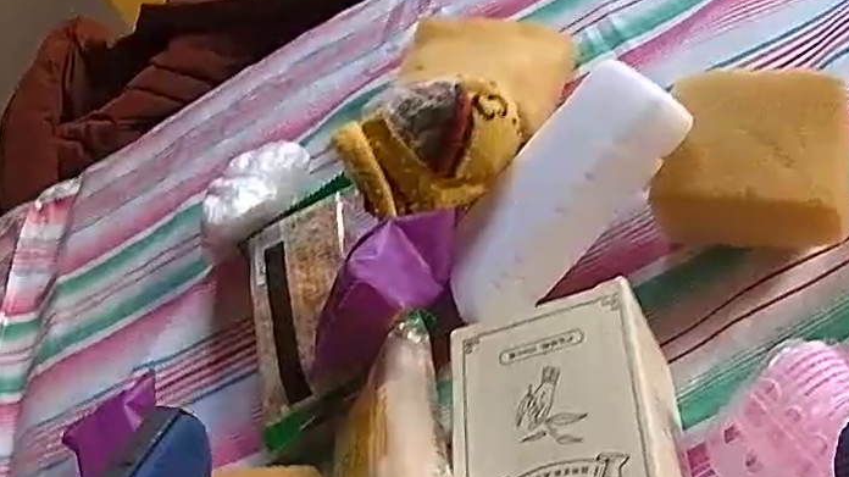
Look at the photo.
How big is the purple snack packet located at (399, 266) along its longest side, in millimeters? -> 66 millimeters.
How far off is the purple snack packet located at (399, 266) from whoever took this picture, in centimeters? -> 24.6 centimeters.
